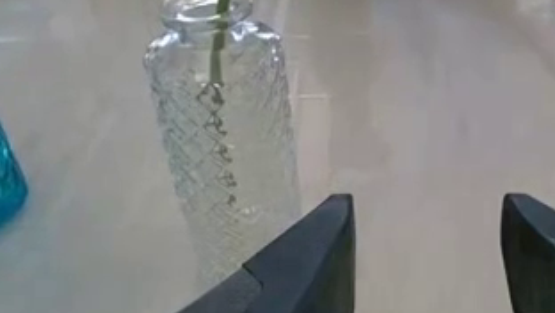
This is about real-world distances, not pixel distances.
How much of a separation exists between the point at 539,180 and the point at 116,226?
0.785 ft

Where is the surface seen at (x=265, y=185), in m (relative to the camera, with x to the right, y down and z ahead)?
(-0.004, 0.012, 0.248)

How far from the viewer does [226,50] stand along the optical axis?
21.4cm

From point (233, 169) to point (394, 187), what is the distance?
0.404ft

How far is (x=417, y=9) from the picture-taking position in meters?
0.506

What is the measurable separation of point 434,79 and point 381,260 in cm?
17.9

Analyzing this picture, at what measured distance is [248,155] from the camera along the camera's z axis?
23.5 centimetres

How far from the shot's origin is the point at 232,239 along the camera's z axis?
0.899ft

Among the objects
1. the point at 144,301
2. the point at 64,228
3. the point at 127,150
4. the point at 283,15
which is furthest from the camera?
the point at 283,15

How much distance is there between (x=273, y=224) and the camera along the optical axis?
268 millimetres

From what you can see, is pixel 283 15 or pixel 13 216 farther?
pixel 283 15

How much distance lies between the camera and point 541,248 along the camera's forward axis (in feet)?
0.264

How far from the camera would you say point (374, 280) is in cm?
28.2

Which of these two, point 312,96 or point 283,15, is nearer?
point 312,96

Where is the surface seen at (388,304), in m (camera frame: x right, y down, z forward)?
(0.053, 0.069, 0.269)

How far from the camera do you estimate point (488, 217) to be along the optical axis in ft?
0.995

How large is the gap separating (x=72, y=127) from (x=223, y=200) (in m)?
0.192

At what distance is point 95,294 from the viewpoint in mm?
295

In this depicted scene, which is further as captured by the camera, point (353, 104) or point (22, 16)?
point (22, 16)

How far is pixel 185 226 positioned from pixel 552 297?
26.1cm

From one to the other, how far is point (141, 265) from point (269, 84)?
134mm

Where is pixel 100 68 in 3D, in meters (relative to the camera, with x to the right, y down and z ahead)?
(-0.133, -0.069, 0.468)

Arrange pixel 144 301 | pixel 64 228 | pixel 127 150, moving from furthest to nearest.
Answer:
pixel 127 150 → pixel 64 228 → pixel 144 301
